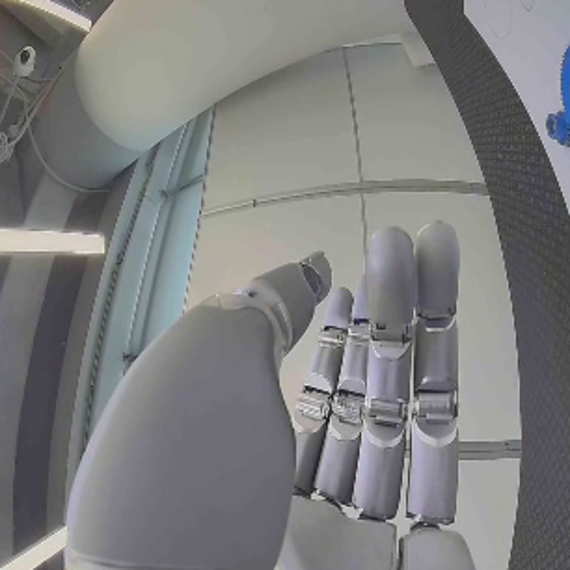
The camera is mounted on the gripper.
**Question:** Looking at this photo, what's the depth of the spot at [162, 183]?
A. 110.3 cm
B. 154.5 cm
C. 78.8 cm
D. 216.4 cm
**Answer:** D

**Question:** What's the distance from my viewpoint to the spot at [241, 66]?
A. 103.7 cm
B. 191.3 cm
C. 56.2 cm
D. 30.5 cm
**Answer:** A

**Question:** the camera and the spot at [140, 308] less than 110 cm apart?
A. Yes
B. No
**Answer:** B

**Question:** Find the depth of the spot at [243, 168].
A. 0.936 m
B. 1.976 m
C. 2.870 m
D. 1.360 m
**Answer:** D

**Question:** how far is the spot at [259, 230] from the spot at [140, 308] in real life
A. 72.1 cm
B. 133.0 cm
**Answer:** B

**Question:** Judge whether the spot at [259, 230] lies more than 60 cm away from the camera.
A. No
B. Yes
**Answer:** B

